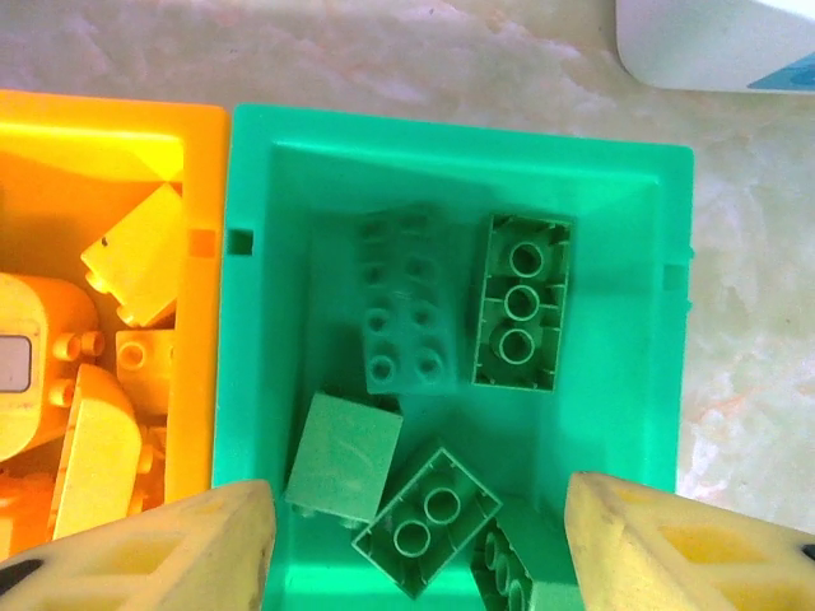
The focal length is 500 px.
> Pretend the robot grabs the small green studded plastic brick at pixel [525, 285] and brings it to the green lego at pixel [349, 438]. Does the gripper carry it left or right in the frame?
left
> If the robot picked up the small green studded plastic brick at pixel [525, 285], which horizontal direction would it need to carry it to reach the green rectangular plastic bin at pixel [310, 171]?
left
> Would the fingertips stop short of the small green studded plastic brick at pixel [525, 285] with the gripper advancing 50 millimetres? Write 1 for yes and 0 for no.
1
